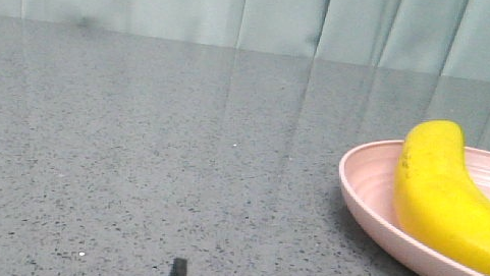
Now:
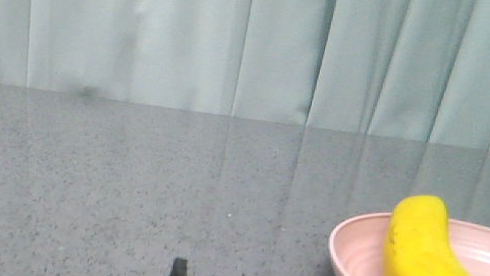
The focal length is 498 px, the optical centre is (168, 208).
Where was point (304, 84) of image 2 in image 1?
[313, 13]
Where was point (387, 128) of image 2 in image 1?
[399, 61]
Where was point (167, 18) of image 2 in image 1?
out of view
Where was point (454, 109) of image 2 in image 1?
[470, 40]
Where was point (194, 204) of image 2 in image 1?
[198, 134]
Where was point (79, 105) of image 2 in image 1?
[77, 36]
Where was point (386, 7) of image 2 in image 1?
out of view
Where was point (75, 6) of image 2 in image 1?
out of view
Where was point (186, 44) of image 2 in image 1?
out of view
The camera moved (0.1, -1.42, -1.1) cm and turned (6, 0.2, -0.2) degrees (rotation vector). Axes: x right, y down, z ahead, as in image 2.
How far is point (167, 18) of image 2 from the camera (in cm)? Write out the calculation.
In image 1: out of view, so can't triangulate
Estimated depth ≈ 72.7 cm
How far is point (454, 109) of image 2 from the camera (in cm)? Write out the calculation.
In image 1: (470, 40)
Lens distortion: small
Without the rotation = (470, 40) rotated by (-6, -0.2, 0.2) degrees = (459, 98)
Shift in y = 98 − 109 = -11 px
Pixels from centre = 98 − 208 = -110 px
Depth = (focal length × move down − pixels from centre × move ahead) / shift = (498 × (-1.42) − (-110) × (-1.1)) / (-11) = (-707.16 − 121) / (-11) = -828.16 / (-11) = 75.3 cm
